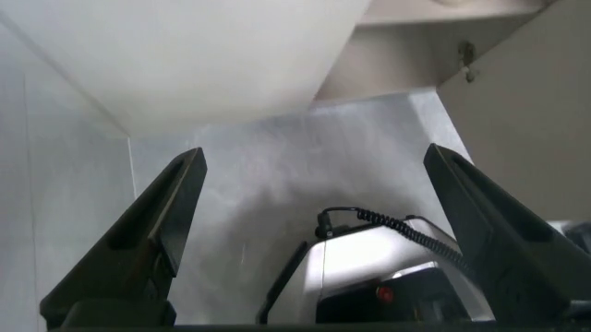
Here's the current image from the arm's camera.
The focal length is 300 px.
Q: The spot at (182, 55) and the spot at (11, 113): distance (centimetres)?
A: 20.3 centimetres
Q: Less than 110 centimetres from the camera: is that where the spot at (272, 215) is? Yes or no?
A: yes
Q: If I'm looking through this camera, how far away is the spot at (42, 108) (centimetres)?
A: 39.5 centimetres
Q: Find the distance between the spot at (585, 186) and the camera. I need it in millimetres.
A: 545 millimetres
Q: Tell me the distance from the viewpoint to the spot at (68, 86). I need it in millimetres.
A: 413 millimetres
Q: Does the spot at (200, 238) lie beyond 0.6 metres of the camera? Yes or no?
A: yes
